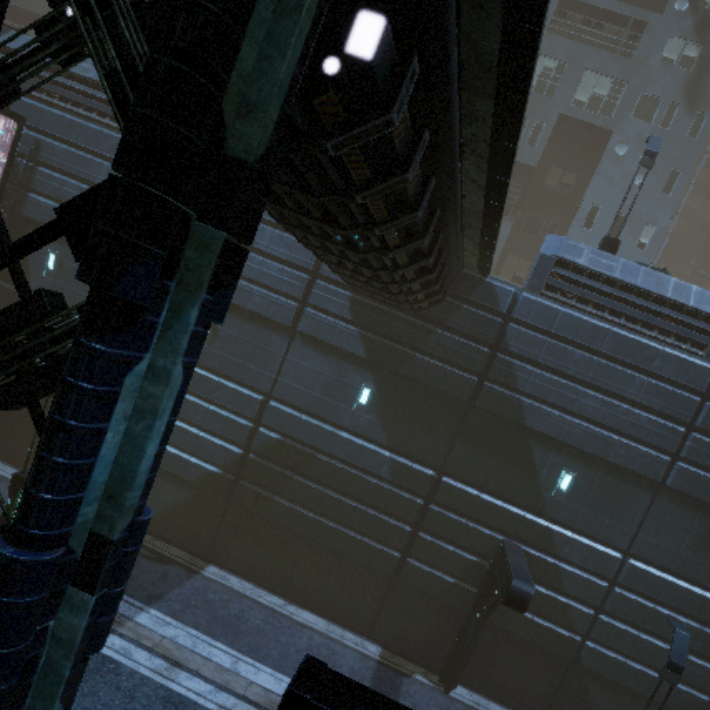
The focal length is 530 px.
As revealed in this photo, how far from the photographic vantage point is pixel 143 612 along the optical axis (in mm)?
13571

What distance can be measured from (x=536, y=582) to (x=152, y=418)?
1479 centimetres

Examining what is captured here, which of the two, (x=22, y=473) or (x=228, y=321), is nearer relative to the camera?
(x=22, y=473)

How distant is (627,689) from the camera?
47.6ft

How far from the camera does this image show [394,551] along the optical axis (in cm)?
1611

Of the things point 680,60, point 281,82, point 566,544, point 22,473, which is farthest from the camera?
point 680,60

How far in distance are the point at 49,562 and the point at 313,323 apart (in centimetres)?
1390

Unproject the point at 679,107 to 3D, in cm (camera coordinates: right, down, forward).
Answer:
(1685, -1256, 2867)

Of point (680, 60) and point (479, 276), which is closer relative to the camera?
point (479, 276)

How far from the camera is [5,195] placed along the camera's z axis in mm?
19538

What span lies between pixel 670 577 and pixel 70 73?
983 inches

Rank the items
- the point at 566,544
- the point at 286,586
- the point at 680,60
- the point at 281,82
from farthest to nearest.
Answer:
the point at 680,60
the point at 286,586
the point at 566,544
the point at 281,82

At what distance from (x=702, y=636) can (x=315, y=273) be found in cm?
1588

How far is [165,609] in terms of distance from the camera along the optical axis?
1403cm

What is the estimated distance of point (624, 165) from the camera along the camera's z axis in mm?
28979

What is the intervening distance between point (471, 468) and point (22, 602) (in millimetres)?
14016

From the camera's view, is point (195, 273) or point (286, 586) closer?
point (195, 273)

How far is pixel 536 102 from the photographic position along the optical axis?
3015 centimetres

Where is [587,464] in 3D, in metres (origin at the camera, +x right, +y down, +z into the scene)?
(6.97, 3.32, 15.24)

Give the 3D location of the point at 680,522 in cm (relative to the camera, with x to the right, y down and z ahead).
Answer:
(957, 494, 1459)

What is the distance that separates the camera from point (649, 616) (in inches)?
565

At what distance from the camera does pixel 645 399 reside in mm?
14854

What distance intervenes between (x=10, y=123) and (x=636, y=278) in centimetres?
2093
